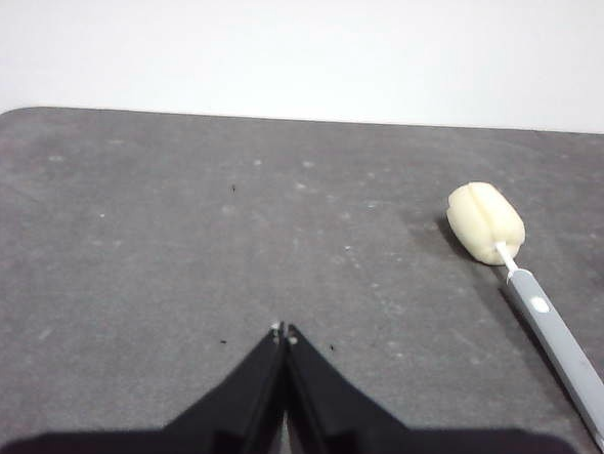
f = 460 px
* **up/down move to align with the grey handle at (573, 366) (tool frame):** 4 in down
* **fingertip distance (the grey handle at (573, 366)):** 9 in
